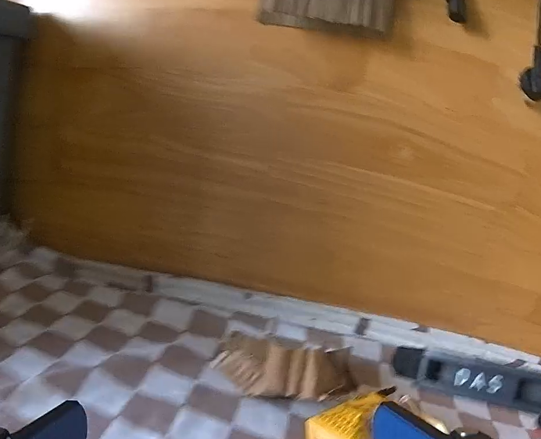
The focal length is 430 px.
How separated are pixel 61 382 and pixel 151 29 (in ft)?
1.248

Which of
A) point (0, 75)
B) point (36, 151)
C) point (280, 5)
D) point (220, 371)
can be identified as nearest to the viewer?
point (220, 371)

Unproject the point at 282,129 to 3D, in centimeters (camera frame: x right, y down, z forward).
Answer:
(1.3, -9.4, 44.3)

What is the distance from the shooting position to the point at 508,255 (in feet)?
1.376

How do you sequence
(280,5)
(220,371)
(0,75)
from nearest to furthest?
(220,371)
(280,5)
(0,75)

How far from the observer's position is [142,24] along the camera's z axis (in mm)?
449

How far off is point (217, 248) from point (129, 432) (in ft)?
0.819

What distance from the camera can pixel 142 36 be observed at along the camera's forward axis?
1.479 ft

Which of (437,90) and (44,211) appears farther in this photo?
(44,211)

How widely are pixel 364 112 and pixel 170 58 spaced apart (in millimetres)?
214

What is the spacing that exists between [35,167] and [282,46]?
1.112 feet

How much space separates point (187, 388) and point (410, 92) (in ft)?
1.149

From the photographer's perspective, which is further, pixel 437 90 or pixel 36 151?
pixel 36 151

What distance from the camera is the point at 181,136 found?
46.3 cm

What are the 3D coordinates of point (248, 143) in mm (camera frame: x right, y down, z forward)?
(-22, -81, 452)

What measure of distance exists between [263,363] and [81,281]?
26.9cm

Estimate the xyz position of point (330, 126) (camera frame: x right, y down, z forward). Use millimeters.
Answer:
(62, -96, 434)

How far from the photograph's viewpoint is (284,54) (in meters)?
0.430

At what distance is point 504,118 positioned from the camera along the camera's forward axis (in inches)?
15.67

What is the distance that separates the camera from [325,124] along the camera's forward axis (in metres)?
0.435

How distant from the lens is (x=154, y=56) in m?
0.453

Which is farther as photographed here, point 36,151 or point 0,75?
point 36,151

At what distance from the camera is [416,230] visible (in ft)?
1.428
